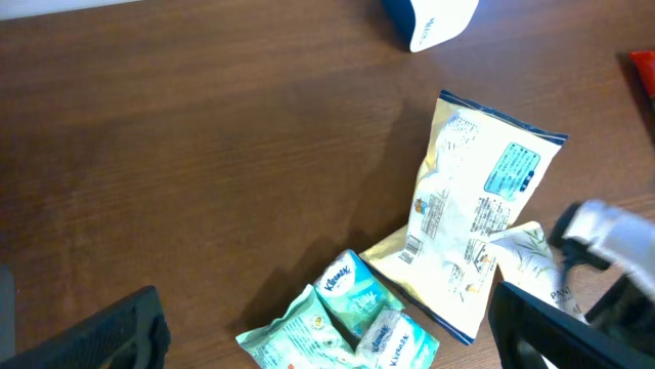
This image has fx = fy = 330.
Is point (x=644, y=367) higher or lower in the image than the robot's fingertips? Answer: In the image, point (x=644, y=367) appears lower than the robot's fingertips.
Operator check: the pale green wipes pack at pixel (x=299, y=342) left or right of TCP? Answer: The answer is left.
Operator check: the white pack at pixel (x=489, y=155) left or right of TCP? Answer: The answer is right.
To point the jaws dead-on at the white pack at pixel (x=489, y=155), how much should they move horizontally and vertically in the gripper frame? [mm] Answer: To line the gripper up with the white pack at pixel (x=489, y=155) in its own frame, it should move 163 mm to the right and 48 mm down.
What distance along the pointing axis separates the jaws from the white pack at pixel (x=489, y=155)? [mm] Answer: 245 mm from the fingertips.
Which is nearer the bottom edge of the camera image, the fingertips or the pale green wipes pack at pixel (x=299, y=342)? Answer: The pale green wipes pack at pixel (x=299, y=342) is nearer the bottom of the camera image than the fingertips.
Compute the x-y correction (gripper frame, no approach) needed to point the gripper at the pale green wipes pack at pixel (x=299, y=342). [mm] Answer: It's 25 mm to the left and 177 mm down in the gripper's frame.
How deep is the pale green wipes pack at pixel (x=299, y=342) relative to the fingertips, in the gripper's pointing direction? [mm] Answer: That'd be 128 mm.
